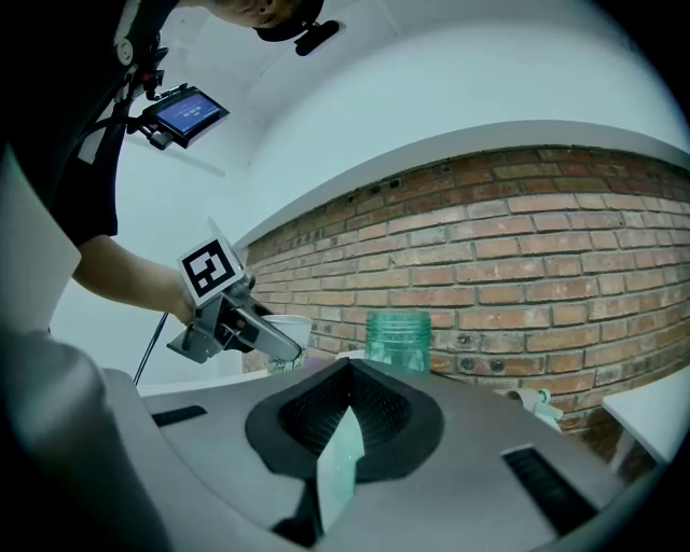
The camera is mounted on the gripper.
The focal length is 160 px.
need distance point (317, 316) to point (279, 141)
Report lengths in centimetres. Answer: 124.1 centimetres.
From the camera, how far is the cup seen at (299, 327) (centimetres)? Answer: 19.8 centimetres.
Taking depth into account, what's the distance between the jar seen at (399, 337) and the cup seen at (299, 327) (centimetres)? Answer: 12.8 centimetres.
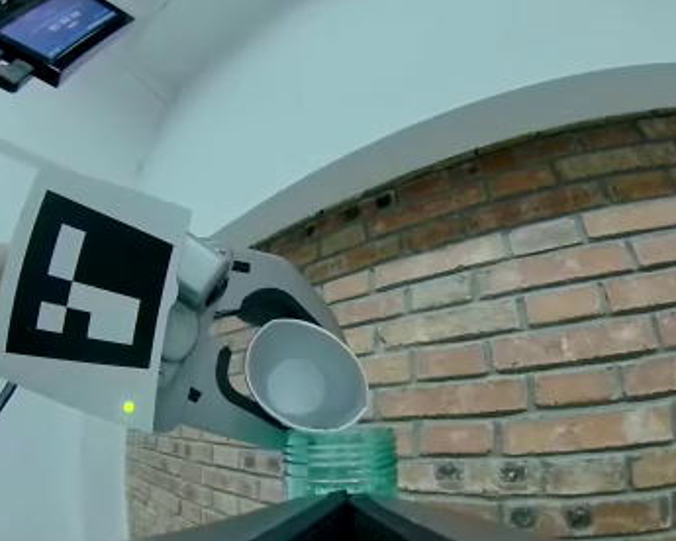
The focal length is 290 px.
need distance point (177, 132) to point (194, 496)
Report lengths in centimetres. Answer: 150.0 centimetres.
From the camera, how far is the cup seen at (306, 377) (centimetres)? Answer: 18.4 centimetres.
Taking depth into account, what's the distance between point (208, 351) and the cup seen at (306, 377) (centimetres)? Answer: 6.8 centimetres.
